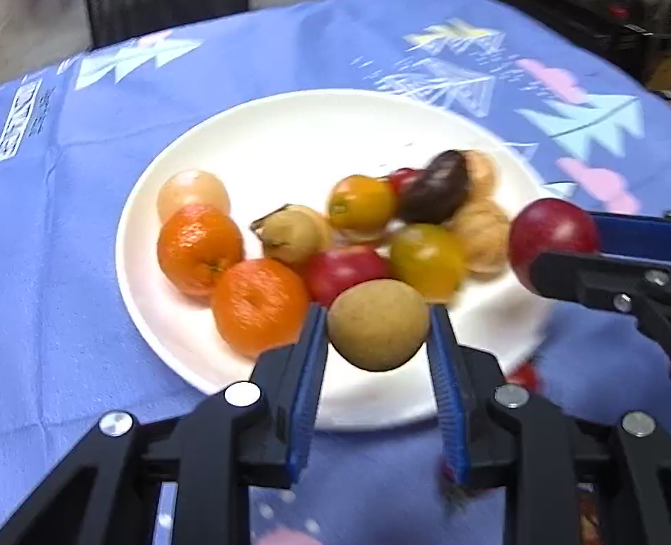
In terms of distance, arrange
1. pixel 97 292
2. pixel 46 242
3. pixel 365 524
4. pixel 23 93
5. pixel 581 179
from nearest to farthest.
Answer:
pixel 365 524 < pixel 97 292 < pixel 46 242 < pixel 581 179 < pixel 23 93

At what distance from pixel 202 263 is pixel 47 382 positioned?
11.5cm

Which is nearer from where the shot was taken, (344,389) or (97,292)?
(344,389)

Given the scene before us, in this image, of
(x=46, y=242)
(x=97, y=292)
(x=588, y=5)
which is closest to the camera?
(x=97, y=292)

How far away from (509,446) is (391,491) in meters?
0.12

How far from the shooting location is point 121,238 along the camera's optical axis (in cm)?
20.7

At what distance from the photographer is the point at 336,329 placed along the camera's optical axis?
11.4 cm

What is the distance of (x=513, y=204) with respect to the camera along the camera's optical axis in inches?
9.82

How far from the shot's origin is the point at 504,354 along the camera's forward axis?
0.17 m

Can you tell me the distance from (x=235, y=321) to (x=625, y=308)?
146 millimetres

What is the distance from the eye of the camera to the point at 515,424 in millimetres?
70

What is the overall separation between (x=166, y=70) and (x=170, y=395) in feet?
1.14

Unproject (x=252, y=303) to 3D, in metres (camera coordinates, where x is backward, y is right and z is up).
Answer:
(-0.179, -0.035, -0.014)

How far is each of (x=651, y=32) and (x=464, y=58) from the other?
94.1 cm

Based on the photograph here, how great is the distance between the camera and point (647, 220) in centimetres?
13.9

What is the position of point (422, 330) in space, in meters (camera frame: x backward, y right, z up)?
(-0.114, 0.023, -0.016)

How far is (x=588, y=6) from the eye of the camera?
0.90 m

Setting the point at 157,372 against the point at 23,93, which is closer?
the point at 157,372

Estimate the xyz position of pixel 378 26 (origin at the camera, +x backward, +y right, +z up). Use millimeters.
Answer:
(-455, 49, 298)

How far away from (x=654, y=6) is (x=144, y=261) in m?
1.63

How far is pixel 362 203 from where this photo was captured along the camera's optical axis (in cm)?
21.5

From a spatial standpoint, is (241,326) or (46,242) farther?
(46,242)

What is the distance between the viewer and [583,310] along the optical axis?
0.22m
